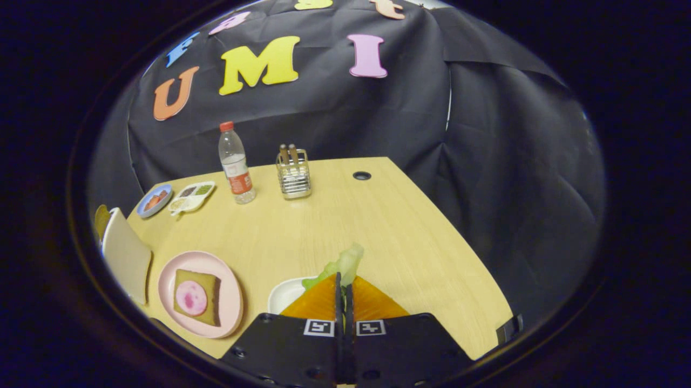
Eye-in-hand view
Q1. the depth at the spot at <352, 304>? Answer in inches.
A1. About 3.5in

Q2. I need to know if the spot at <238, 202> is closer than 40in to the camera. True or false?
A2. True

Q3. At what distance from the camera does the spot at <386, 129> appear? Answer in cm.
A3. About 75.1cm

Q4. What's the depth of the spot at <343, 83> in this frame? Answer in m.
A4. About 0.574m

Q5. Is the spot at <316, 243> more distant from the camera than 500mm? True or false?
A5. False

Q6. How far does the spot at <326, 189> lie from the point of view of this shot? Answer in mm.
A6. About 479mm

